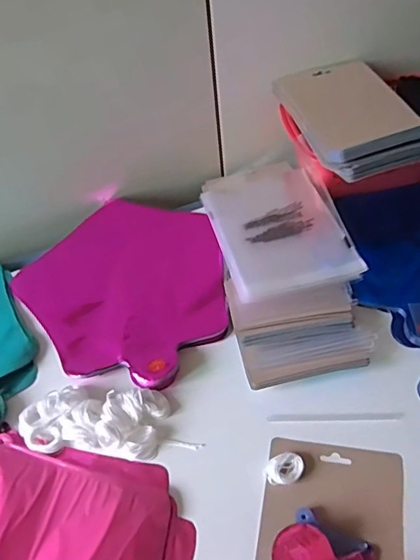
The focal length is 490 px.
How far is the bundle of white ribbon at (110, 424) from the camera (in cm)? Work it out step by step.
Opposite edges: (17, 431), (202, 445)
True size ≈ 16.3 cm
Apparent size = √((202 - 17)² + (445 - 431)²) = 186 px
Depth = focal length × true size / apparent size = 490 × 16.3 / 186 = 42.9 cm
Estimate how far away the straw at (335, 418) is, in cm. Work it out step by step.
Opposite edges: (267, 419), (403, 415)
True size ≈ 12.3 cm
Apparent size = √((403 - 267)² + (419 - 415)²) = 136 px
Depth = focal length × true size / apparent size = 490 × 12.3 / 136 = 44.3 cm
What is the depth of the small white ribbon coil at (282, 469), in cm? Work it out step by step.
Opposite edges: (264, 469), (305, 469)
True size ≈ 3.4 cm
Apparent size = 305 - 264 = 41 px
Depth = focal length × true size / apparent size = 490 × 3.4 / 41 = 40.6 cm
